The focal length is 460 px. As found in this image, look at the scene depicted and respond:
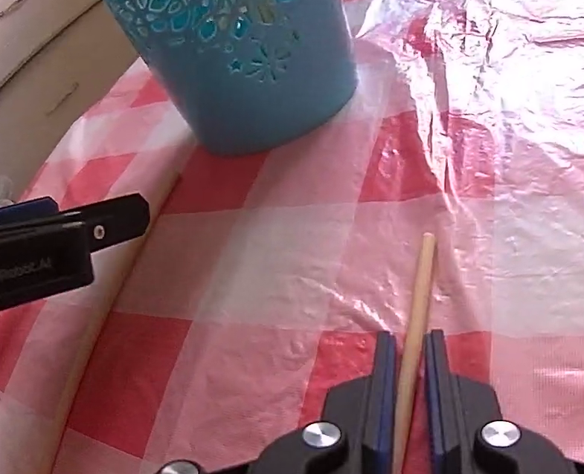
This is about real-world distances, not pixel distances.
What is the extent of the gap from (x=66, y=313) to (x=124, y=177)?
0.10m

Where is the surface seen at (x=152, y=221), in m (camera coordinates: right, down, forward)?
(-0.072, -0.007, 0.227)

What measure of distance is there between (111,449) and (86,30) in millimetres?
1447

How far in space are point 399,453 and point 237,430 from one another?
2.08 inches

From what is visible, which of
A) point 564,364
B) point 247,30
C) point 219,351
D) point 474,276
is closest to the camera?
point 564,364

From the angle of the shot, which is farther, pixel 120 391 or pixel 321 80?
pixel 321 80

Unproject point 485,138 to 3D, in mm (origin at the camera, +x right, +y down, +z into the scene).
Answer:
(79, -42, 176)

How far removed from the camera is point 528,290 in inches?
4.93

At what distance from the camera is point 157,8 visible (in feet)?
0.56

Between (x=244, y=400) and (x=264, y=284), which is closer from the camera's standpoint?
(x=244, y=400)

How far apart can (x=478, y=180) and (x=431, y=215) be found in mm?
24

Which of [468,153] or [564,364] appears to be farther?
[468,153]

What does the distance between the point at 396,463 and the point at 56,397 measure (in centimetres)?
15.1

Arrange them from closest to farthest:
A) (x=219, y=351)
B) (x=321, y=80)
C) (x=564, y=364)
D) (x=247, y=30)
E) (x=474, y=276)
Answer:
(x=564, y=364), (x=474, y=276), (x=219, y=351), (x=247, y=30), (x=321, y=80)

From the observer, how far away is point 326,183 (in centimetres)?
19.5

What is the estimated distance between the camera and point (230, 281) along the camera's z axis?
0.18 m

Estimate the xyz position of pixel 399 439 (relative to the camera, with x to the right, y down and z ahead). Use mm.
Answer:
(26, 54, 110)

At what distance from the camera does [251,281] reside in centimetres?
17.5

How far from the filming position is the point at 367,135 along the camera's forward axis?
8.13 inches

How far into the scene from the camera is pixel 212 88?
20.3 centimetres

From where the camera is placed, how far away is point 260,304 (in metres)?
0.17

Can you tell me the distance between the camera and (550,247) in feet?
0.43

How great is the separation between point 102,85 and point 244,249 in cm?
141.2
